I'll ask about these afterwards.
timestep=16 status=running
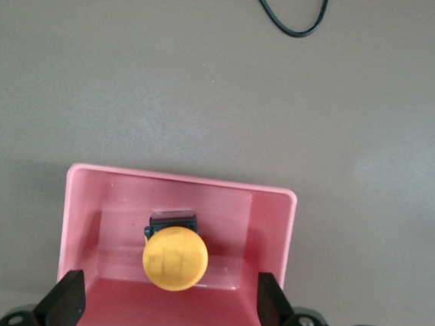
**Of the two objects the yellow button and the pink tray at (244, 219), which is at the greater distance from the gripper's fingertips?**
the pink tray

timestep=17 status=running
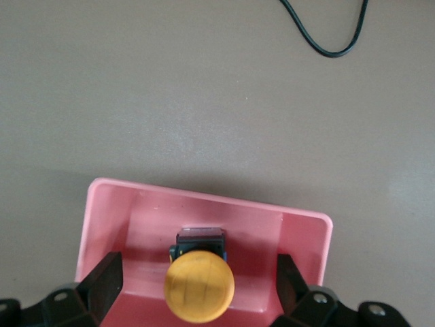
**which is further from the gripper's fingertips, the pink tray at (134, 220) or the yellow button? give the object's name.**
the pink tray

